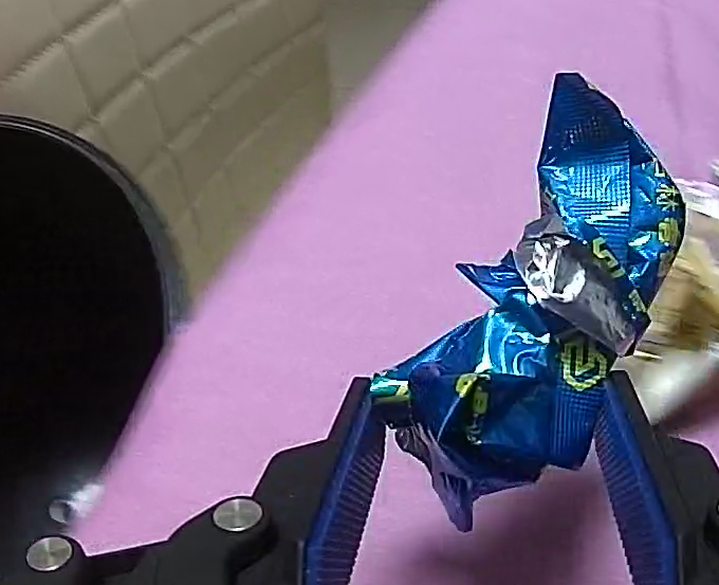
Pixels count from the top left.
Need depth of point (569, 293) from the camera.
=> Its depth is about 12.2 centimetres.
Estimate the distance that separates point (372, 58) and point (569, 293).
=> Just about 184.8 centimetres.
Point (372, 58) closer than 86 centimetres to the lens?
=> no
